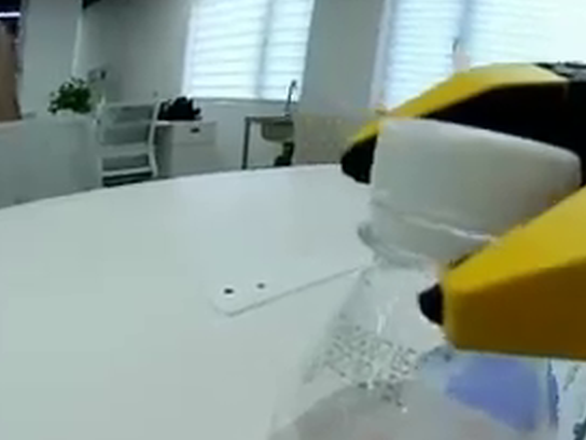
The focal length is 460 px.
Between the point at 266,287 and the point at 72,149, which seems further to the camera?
the point at 72,149

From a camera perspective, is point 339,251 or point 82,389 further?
point 339,251

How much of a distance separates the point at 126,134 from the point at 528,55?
2722 millimetres

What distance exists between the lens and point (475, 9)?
2476mm

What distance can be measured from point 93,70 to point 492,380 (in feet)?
22.076

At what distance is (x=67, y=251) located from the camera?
0.521 metres

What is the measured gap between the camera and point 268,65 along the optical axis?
3687mm

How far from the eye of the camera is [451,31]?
2.598m

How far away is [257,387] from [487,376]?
24.2cm

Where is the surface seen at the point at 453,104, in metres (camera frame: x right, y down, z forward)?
(0.032, -0.025, 0.088)

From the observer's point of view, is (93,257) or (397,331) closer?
(397,331)

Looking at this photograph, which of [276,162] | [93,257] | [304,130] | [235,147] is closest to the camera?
[93,257]

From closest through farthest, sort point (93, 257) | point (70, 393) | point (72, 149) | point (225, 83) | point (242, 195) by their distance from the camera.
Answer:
point (70, 393) < point (93, 257) < point (242, 195) < point (72, 149) < point (225, 83)

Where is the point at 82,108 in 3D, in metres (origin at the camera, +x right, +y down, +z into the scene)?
(-1.675, -0.909, 3.239)

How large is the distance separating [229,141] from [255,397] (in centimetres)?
346.1

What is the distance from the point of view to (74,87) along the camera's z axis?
127.41 inches

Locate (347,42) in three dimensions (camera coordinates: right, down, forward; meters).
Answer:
(0.339, -1.296, 3.108)

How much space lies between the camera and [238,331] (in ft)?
1.164

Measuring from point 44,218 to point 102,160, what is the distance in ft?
8.624

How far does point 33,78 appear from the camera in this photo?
15.434 ft

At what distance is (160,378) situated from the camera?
0.287 metres

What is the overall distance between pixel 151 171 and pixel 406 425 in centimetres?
343.6

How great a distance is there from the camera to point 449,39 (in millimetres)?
2616
